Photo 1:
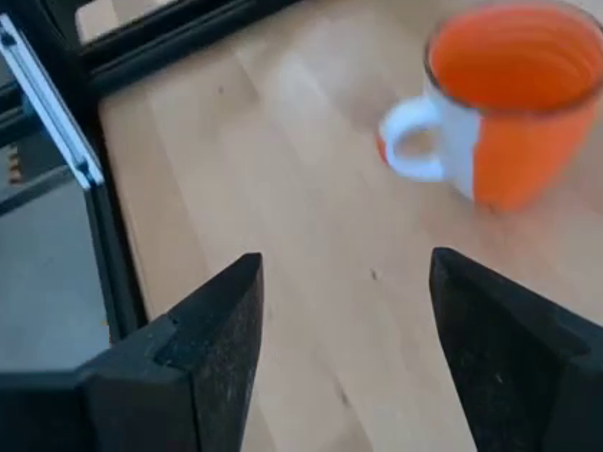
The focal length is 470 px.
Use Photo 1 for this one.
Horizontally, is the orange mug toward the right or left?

Right.

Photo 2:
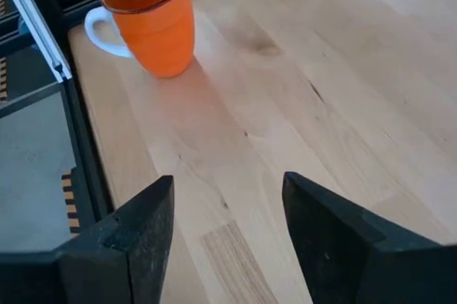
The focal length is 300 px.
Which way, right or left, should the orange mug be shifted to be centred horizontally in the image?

Right.

